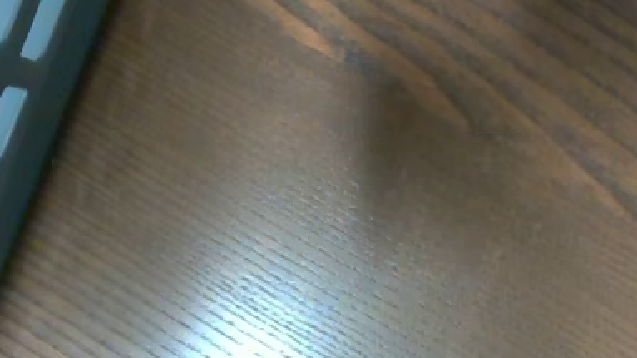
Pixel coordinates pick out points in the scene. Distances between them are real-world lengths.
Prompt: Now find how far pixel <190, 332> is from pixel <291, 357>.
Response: Close to 1.7 inches.

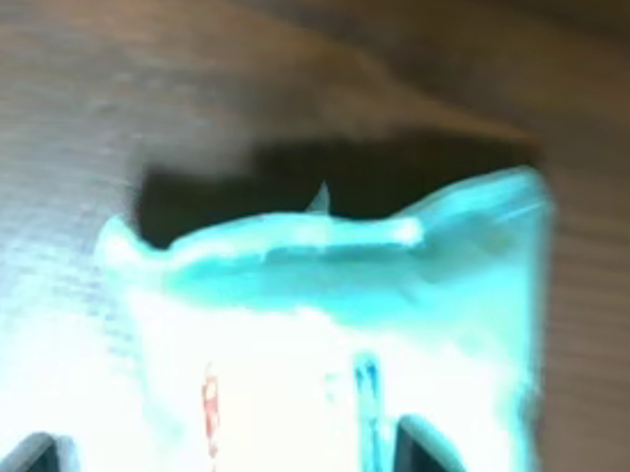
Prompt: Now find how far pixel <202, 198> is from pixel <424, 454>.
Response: Close to 3.2 inches.

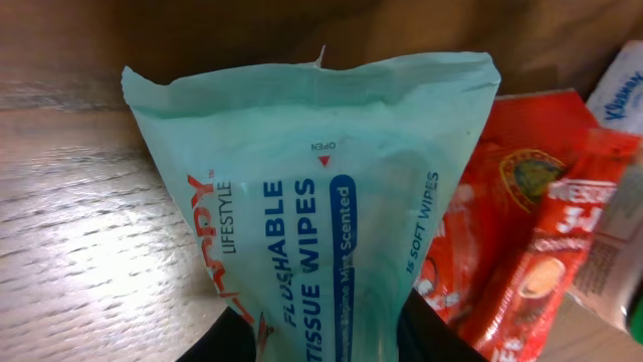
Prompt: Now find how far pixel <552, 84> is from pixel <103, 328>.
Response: Close to 8.3 inches.

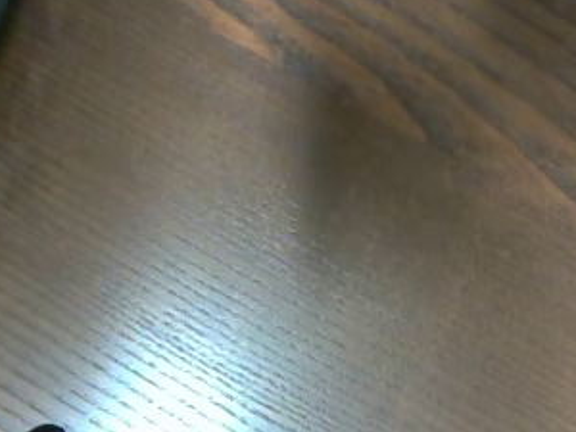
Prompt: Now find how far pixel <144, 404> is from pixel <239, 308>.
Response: Close to 2.0 inches.

